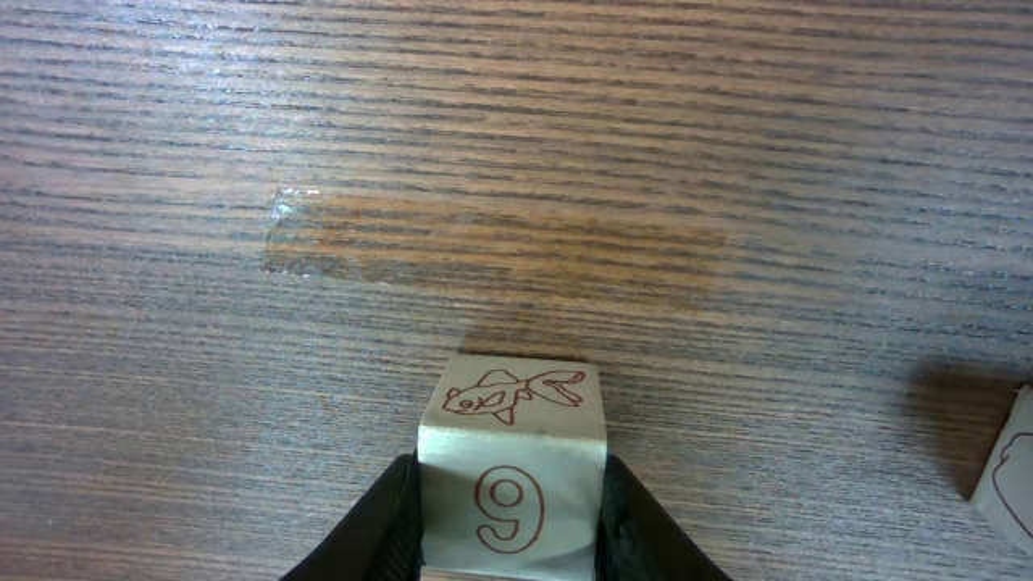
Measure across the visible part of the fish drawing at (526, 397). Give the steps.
True span ~ 2.4 cm
Endpoints: (448, 396), (582, 399)
Span in pixels = sqrt((582 - 448)**2 + (399 - 396)**2) = 134 px
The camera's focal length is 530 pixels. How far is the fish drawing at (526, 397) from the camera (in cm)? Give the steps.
Distance = focal length * true span / span in pixels = 530 * 2.4 / 134 = 9.5 cm
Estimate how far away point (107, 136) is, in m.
0.105
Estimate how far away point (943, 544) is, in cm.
11.8
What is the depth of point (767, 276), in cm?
10.4
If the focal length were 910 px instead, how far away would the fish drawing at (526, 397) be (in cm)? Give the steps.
Distance = focal length * true span / span in pixels = 910 * 2.4 / 134 = 16.3 cm
